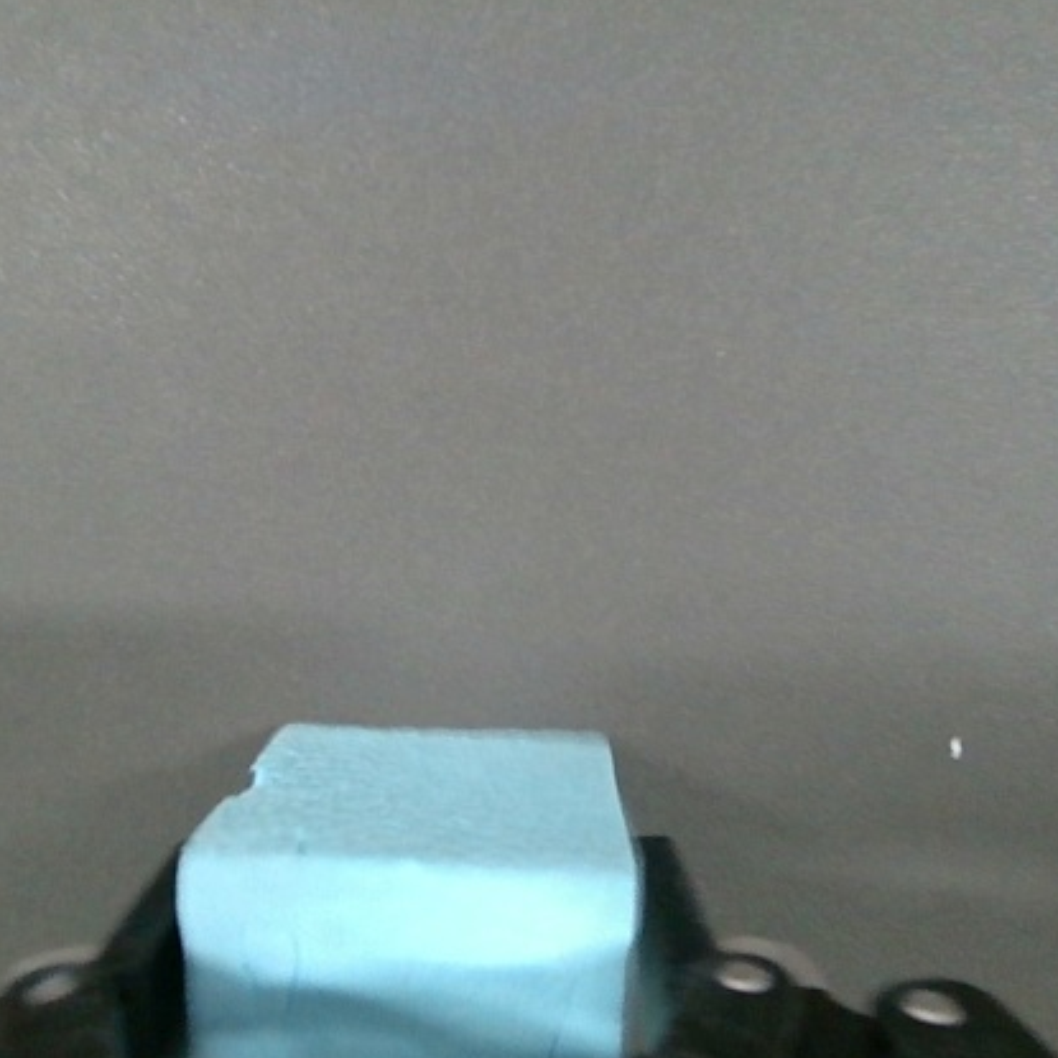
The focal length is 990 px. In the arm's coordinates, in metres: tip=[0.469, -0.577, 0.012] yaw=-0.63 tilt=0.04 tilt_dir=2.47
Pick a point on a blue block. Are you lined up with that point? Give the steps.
Blue block: pixel (404, 947)
Spot straight below the gripper: (427, 925)
Gap right in the image: about 0.001 m
Gap up in the image: about 0.014 m, ignoring height (the point only appears below the landing spot because of the viewpoint)
Image right, in the arm's axes = (cos(yaw), sin(yaw)) = (cos(-0.63), sin(-0.63)) = (0.808, -0.589)
Image up, in the arm's axes = (-sin(yaw), cos(yaw)) = (0.589, 0.808)
Move = gap right * image right + gap up * image up = 0.001 * (0.808, -0.589) + 0.014 * (0.589, 0.808) = (0.009, 0.011) m
New position = tip + move = (0.469, -0.577) + (0.009, 0.011) = (0.478, -0.566) m
Distance to move = sqrt(0.009^2 + 0.011^2) = 0.014 m
Lined up (within 0.02 m)? 0.014 < 0.02, so yes
